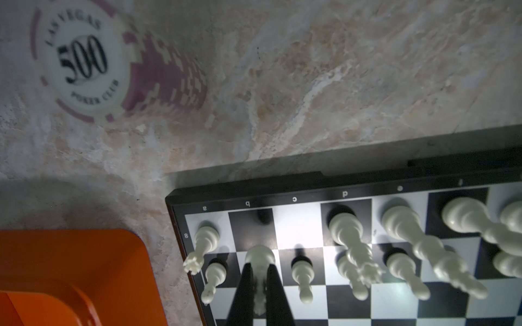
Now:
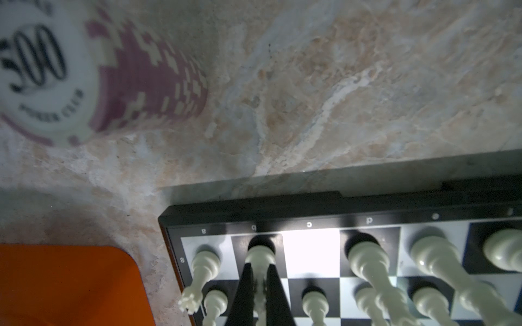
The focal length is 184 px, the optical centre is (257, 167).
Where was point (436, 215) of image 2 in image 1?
[401, 187]
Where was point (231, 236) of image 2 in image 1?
[228, 212]
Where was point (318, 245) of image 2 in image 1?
[303, 217]
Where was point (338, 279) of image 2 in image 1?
[321, 248]
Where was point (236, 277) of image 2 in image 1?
[234, 250]
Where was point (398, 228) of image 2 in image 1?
[370, 200]
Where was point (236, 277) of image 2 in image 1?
[233, 250]
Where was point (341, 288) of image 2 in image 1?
[324, 256]
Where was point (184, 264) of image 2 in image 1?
[187, 239]
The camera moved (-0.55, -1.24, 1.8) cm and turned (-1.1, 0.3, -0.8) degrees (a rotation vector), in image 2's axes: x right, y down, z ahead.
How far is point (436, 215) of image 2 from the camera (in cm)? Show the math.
Match in image 1: (401, 187)
Lens distortion: small
Corrected for the turn = (401, 187) rotated by (1.1, -0.3, 0.8) degrees = (399, 185)
Disparity in x = 399 − 436 = -37 px
Pixels from centre = 399 − 257 = 142 px
Depth = (focal length × move right − pixels from centre × move ahead) / disparity = (184 × (-0.55) − 142 × 1.8) / (-37) = (-101.2 − 255.6) / (-37) = -356.8 / (-37) = 9.6 cm
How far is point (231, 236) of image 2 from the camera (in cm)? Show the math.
Match in image 1: (228, 212)
Lens distortion: small
Corrected for the turn = (228, 212) rotated by (1.1, -0.3, 0.8) degrees = (227, 208)
Disparity in y = 208 − 236 = -28 px
Pixels from centre = 208 − 167 = 41 px
Depth = (focal length × move down − pixels from centre × move ahead) / disparity = (184 × (-1.24) − 41 × 1.8) / (-28) = (-228.16 − 73.8) / (-28) = -301.96 / (-28) = 10.8 cm
